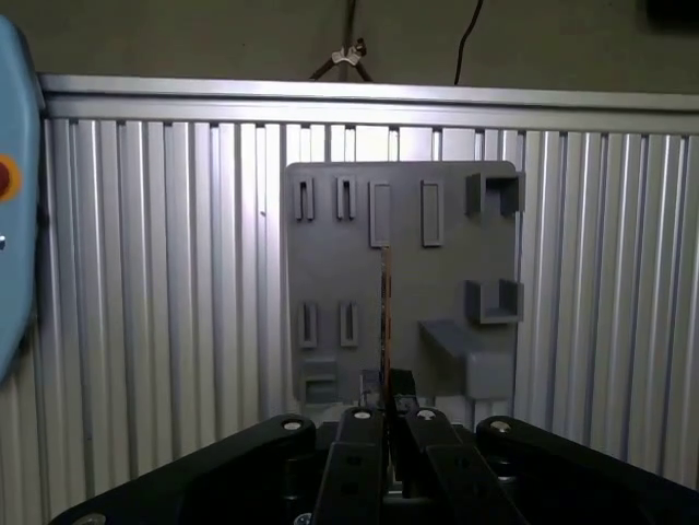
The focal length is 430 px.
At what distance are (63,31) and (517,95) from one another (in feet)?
3.865

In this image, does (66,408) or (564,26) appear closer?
(66,408)

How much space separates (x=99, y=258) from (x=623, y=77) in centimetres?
136.9

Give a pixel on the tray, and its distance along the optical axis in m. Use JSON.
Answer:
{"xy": [437, 296], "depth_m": 0.393}

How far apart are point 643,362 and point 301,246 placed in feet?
1.149

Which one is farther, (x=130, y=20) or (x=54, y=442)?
(x=130, y=20)

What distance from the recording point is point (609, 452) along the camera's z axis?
424 millimetres

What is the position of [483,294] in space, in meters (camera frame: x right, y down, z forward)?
(0.112, 0.023, 0.362)

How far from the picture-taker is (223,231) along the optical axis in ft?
1.260

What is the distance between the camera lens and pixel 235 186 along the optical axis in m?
0.382

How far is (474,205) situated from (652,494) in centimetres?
30.3

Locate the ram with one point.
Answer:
[384, 296]

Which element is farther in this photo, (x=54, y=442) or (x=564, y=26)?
(x=564, y=26)

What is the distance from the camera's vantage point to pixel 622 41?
1175 millimetres

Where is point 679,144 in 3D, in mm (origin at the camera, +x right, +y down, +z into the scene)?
(312, -116, 404)

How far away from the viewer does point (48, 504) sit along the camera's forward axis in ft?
1.312

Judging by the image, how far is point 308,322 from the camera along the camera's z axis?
382 mm

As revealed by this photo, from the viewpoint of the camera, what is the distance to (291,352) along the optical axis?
0.393 m

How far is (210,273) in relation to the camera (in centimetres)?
38.7
